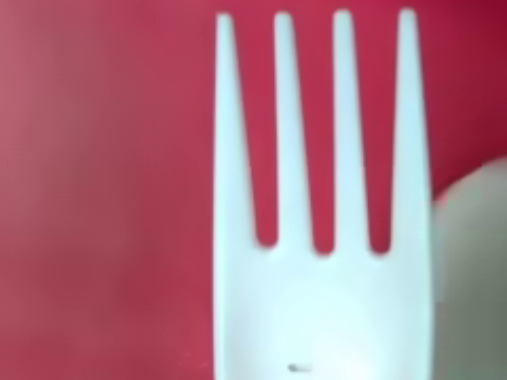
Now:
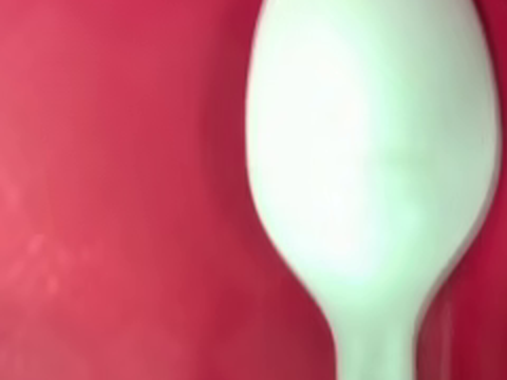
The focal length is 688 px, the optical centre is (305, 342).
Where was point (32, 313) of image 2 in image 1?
[180, 374]
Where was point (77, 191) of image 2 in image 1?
hidden
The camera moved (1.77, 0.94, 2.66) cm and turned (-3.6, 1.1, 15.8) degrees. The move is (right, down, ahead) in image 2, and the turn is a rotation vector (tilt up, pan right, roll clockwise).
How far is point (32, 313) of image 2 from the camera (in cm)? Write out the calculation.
Same point in image 1: (180, 374)
Lens distortion: small
With the camera's turn undone = (180, 374) rotated by (3.6, -1.1, -15.8) degrees = (174, 366)
Disparity in x = 174 - 32 = 142 px
Pixels from centre = 174 - 305 = -131 px
Depth = (focal length · move right - pixels from centre · move ahead) / disparity = (688 · 1.77 - (-131) · 2.66) / 142 = (1217.76 - (-348.46)) / 142 = 1566.22 / 142 = 11.0 cm
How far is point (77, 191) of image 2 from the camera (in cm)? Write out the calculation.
Same point in image 1: hidden, so can't triangulate
Depth ≈ 10.3 cm
